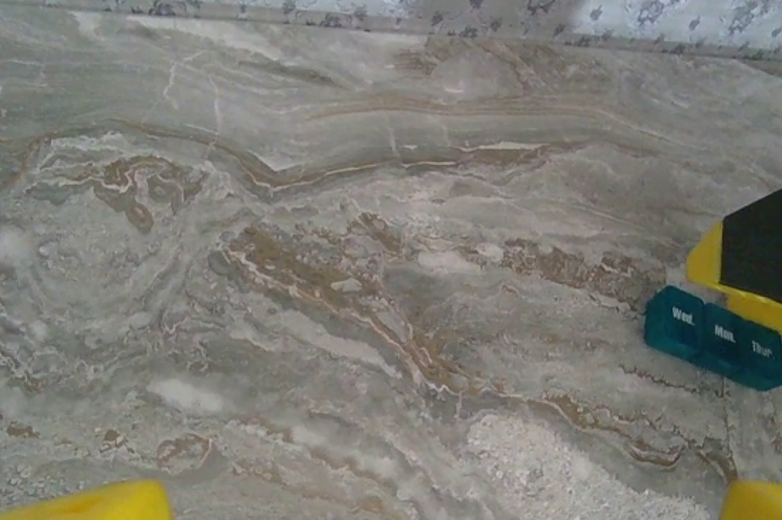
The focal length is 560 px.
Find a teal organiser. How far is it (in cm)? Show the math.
Location: (693, 330)
Edges: (705, 368), (730, 311)
Apparent size = √((730 - 705)² + (368 - 311)²) = 62 px
Real size ≈ 4.0 cm
Depth = focal length × real size / apparent size = 560 × 4.0 / 62 = 36.1 cm
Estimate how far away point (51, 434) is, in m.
0.23
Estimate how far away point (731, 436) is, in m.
0.33
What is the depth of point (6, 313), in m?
0.25
